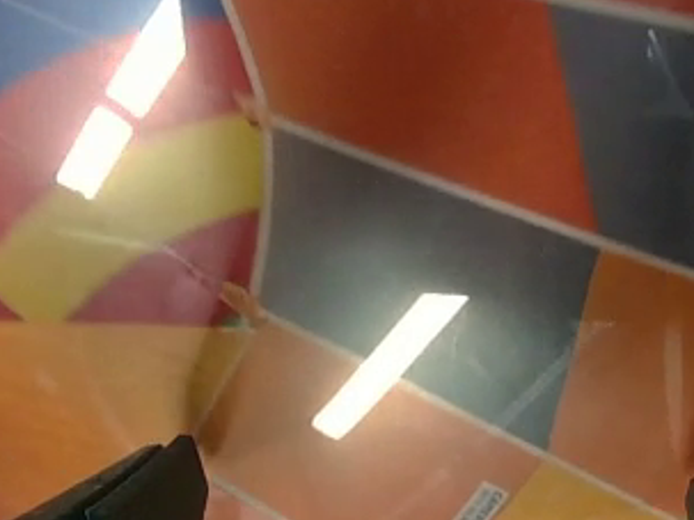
Q: How far does the spot at pixel (690, 413) lie from the point of view of this shot? Use centimeters. Leave out the unit.
A: 14
Q: Given the spot at pixel (580, 179) and the spot at pixel (253, 454), return the one closer to the camera.
A: spot at pixel (580, 179)
Q: So how far away from us is the spot at pixel (376, 298) in this picture? Use centimeters. Leave out the unit.
A: 14
Q: How long would a straight line from the spot at pixel (120, 415) to the spot at pixel (690, 413) be? Use centimeters. Leave out the unit.
A: 10
Q: Based on this photo, what's the distance between the spot at pixel (580, 179) and the spot at pixel (427, 319)? Use centimeters. Leave out the unit.
A: 3
Q: Work out how far the spot at pixel (427, 319) is from the camera's viewpoint. Use centimeters. Leave out the unit.
A: 14
